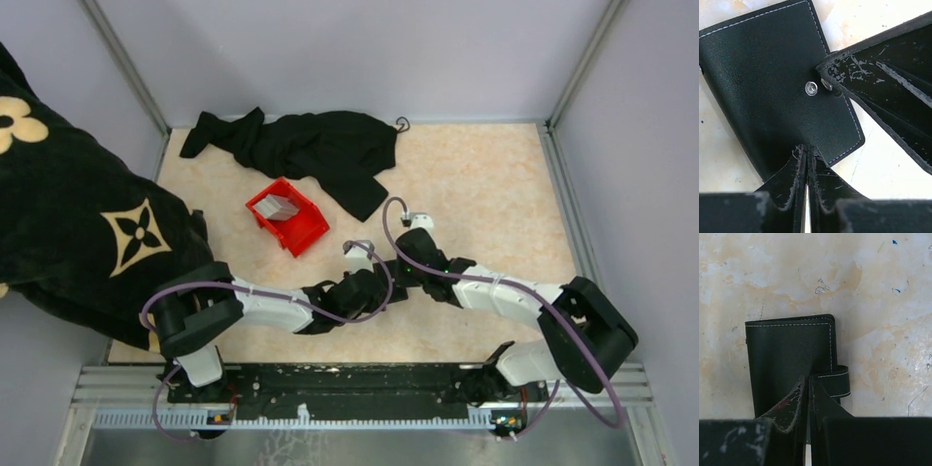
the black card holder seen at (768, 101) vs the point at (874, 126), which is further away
Checking the black card holder seen at (768, 101) against the point at (874, 126), the farther from the camera turns out to be the point at (874, 126).
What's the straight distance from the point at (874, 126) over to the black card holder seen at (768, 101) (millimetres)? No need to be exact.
The direct distance between the point at (874, 126) and the black card holder seen at (768, 101) works out to 95 millimeters.
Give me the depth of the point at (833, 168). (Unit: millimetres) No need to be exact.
The picture puts the point at (833, 168) at a depth of 180 millimeters.
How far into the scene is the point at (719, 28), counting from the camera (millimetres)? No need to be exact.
Relative to the camera, the point at (719, 28) sits at a depth of 127 millimeters.
